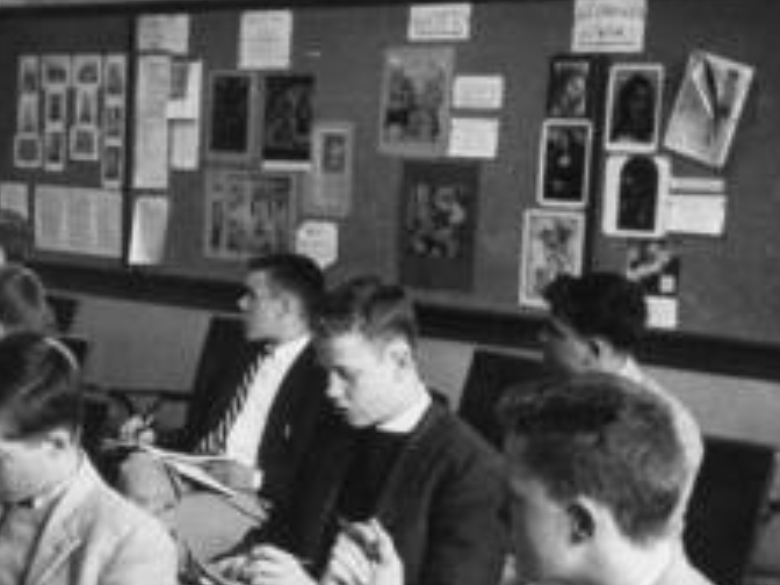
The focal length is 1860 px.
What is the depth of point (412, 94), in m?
5.945
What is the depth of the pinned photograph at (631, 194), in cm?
531.2
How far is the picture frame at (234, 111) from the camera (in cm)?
660.9
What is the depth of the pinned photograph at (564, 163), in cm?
549.6
